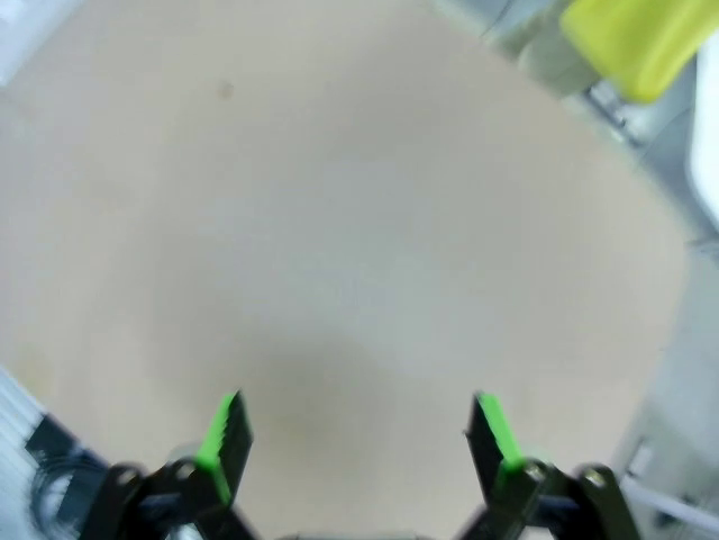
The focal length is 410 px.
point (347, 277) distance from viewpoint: 13.9in.
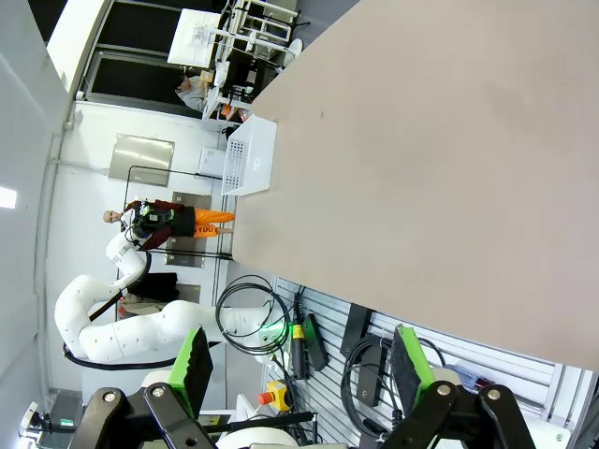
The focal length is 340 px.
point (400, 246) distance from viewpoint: 17.5in.
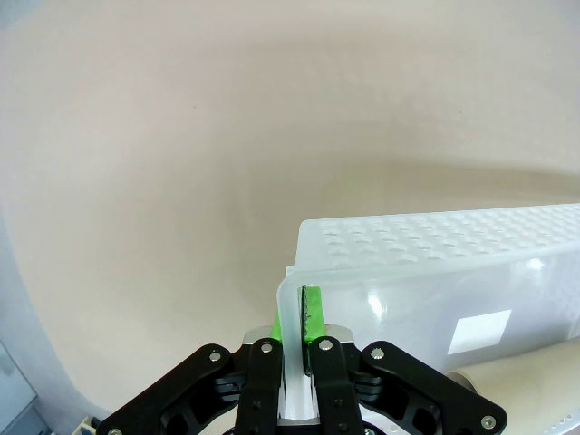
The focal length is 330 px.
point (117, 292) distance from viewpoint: 12.2in.
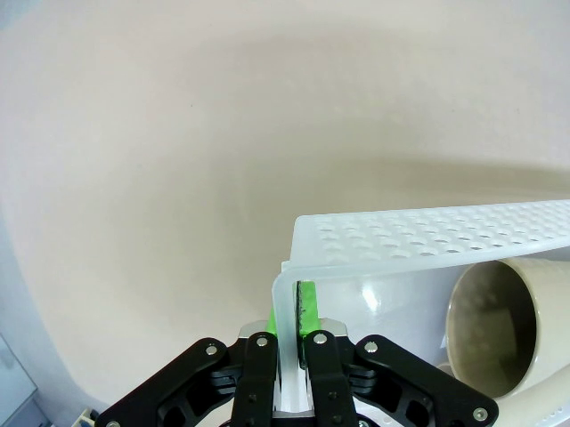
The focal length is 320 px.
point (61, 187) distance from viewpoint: 11.1in.
